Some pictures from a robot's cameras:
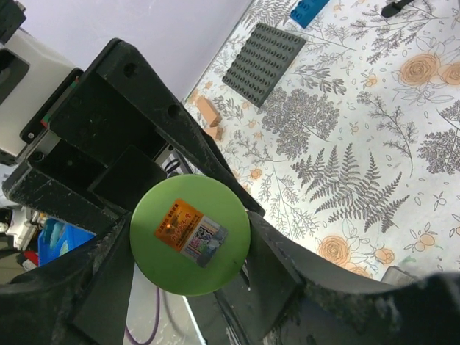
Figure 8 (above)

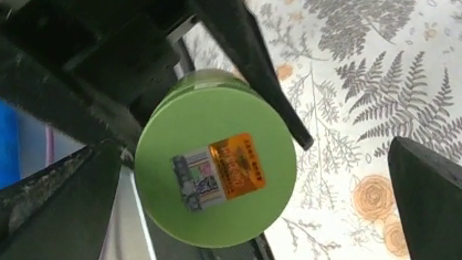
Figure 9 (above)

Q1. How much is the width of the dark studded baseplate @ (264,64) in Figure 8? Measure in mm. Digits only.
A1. 125

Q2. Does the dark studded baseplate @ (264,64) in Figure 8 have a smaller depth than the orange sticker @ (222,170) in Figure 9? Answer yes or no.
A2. no

